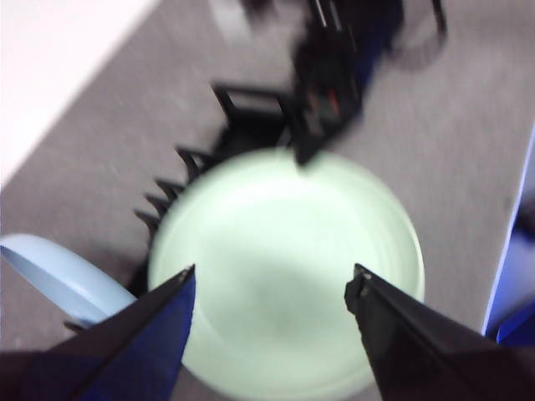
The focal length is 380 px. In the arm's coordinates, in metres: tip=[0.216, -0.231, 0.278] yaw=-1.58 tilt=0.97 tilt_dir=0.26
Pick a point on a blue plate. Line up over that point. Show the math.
Blue plate: pixel (58, 280)
Going straight down, the gripper lands at: (385, 376)
Gap right in the picture ≈ -0.205 m
Gap up in the picture ≈ 0.055 m
Picture right, in the arm's axes = (cos(yaw), sin(yaw)) = (cos(-1.58), sin(-1.58)) = (-0.009, -1.000)
Picture up, in the arm's axes = (-sin(yaw), cos(yaw)) = (1.000, -0.009)
Move = gap right × picture right + gap up × picture up = -0.205 × (-0.009, -1.000) + 0.055 × (1.000, -0.009) = (0.057, 0.205) m
Target = tip + move = (0.216, -0.231) + (0.057, 0.205) = (0.273, -0.026) m
Length of the move = √(0.057² + 0.205²) = 0.213 m
Lined up already (within 0.02 m)? 0.213 ≥ 0.02, so no
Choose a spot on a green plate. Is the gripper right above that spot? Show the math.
Green plate: pixel (284, 271)
Going straight down, the gripper lands at: (385, 376)
Gap right in the picture ≈ -0.060 m
Gap up in the picture ≈ 0.074 m
Picture right, in the arm's axes = (cos(yaw), sin(yaw)) = (cos(-1.58), sin(-1.58)) = (-0.009, -1.000)
Picture up, in the arm's axes = (-sin(yaw), cos(yaw)) = (1.000, -0.009)
Move = gap right × picture right + gap up × picture up = -0.060 × (-0.009, -1.000) + 0.074 × (1.000, -0.009) = (0.075, 0.059) m
Target = tip + move = (0.216, -0.231) + (0.075, 0.059) = (0.291, -0.172) m
Length of the move = √(0.075² + 0.059²) = 0.095 m
Lined up (within 0.02 m)? 0.095 ≥ 0.02, so no
